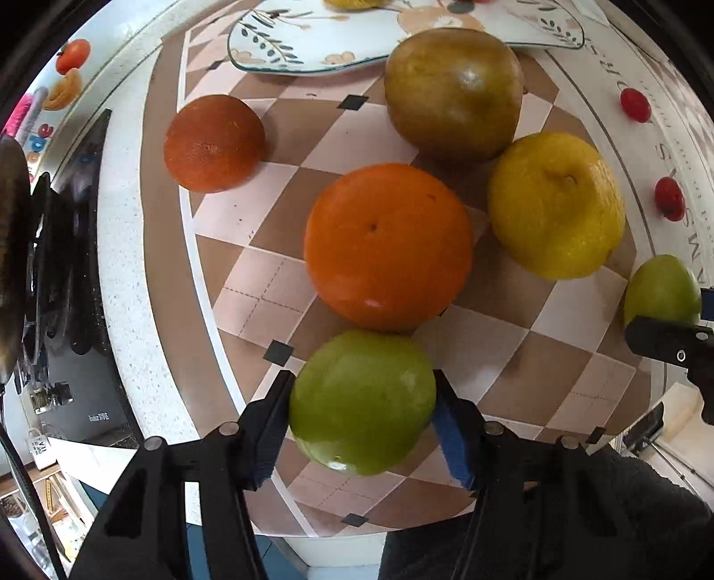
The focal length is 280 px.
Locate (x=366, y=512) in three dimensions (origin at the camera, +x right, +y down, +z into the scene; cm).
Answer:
(0.5, 13.1, 13.4)

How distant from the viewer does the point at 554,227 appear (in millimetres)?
67

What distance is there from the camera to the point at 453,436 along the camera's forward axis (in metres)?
0.077

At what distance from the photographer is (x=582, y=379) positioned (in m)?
0.112

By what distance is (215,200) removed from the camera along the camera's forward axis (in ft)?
0.460

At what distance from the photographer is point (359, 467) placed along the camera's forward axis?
3.29 inches

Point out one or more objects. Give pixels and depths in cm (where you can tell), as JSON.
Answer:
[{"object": "bench", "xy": [147, 285], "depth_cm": 15.1}, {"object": "leaf-pattern plate", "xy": [312, 40]}, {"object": "brown-and-cream checkered mat", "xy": [277, 285], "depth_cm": 13.6}, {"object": "yellow lemony fruit", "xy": [556, 205], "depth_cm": 6.3}]

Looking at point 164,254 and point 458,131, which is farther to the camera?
point 164,254

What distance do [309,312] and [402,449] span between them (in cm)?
7.8

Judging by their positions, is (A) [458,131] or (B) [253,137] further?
(B) [253,137]

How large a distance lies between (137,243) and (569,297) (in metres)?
0.285

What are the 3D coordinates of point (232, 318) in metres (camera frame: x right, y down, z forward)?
(-0.070, 0.009, 0.141)

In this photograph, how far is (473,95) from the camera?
67mm

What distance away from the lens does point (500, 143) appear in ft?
0.273

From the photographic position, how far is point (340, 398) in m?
0.084

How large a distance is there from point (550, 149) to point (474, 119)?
0.093 ft

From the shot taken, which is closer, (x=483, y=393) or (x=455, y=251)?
(x=455, y=251)
